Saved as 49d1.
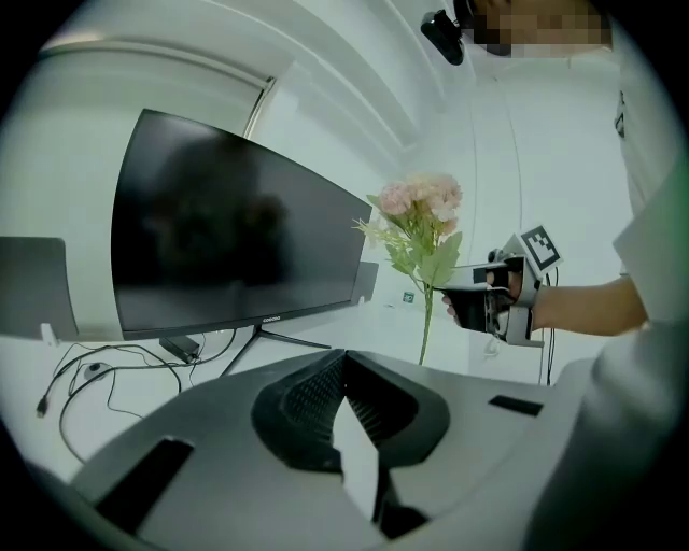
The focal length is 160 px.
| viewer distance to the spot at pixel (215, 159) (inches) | 7.2 |
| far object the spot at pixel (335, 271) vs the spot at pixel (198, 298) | spot at pixel (335, 271) |
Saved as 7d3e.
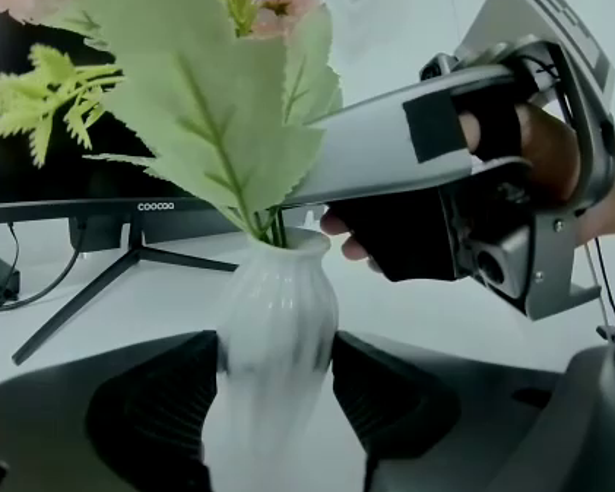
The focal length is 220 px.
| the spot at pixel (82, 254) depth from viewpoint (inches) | 9.0 |
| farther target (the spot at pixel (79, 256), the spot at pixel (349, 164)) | spot at pixel (79, 256) |
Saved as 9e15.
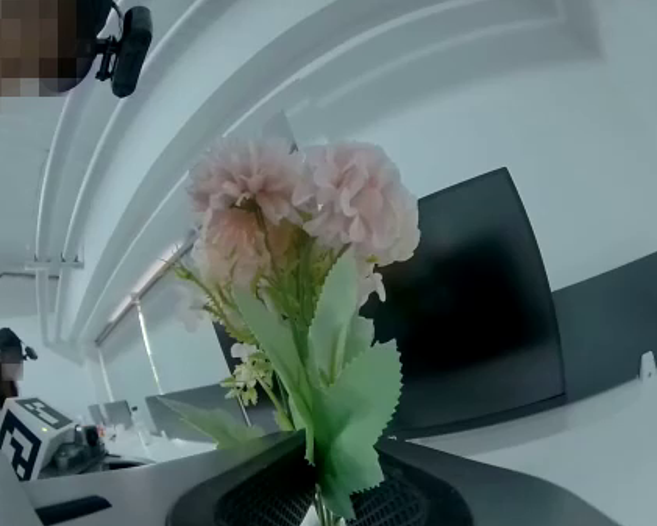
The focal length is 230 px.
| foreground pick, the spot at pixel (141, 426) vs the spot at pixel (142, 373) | spot at pixel (141, 426) |
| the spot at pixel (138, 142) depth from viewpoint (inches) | 39.3 |
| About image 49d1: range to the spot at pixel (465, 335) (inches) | 27.1 |
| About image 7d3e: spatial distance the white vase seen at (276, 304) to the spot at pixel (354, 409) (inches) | 2.3 |
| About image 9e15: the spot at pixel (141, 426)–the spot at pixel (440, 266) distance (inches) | 57.6 |
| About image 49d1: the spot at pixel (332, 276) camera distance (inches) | 18.8 |
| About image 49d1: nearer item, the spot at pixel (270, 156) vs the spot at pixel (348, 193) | spot at pixel (270, 156) |
